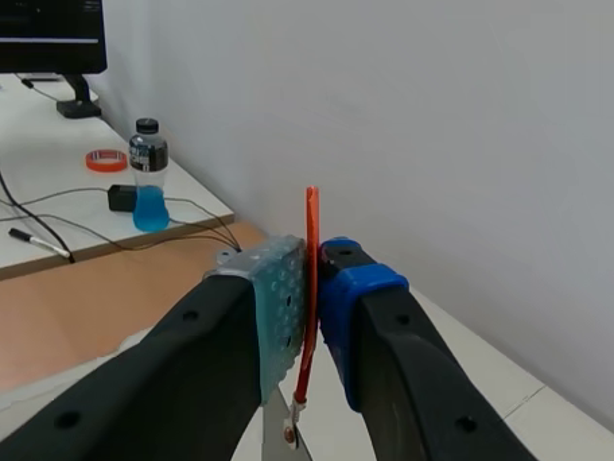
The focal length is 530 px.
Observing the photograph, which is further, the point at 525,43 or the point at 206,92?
the point at 206,92

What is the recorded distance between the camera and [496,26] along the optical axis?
0.616 m

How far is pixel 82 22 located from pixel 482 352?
3.958ft

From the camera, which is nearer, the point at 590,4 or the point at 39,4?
the point at 590,4

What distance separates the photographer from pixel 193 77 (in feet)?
4.020

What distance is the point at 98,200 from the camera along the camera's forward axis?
3.854 feet

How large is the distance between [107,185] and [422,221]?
0.767 meters

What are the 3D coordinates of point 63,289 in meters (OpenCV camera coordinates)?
(-0.409, 0.100, 0.932)

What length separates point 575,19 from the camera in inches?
21.33

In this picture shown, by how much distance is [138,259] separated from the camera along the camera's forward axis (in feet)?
3.370

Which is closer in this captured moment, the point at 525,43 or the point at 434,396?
the point at 434,396

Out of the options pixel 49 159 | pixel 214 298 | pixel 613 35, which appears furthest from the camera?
pixel 49 159

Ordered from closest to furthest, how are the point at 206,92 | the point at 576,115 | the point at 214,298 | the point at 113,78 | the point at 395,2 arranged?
the point at 214,298 < the point at 576,115 < the point at 395,2 < the point at 206,92 < the point at 113,78

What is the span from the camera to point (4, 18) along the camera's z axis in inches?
48.47

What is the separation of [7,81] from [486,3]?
158.5cm

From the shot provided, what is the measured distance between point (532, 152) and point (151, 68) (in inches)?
41.74

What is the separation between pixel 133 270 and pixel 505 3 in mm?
756

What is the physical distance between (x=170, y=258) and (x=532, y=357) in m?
0.681

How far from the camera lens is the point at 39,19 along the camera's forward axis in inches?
49.75

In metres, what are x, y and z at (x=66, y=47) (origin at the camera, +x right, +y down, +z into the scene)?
(-0.567, -0.432, 1.318)

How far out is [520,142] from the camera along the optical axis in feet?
2.061

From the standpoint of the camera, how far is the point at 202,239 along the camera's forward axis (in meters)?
1.113

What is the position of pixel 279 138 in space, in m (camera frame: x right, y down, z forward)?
(-0.050, -0.175, 1.023)
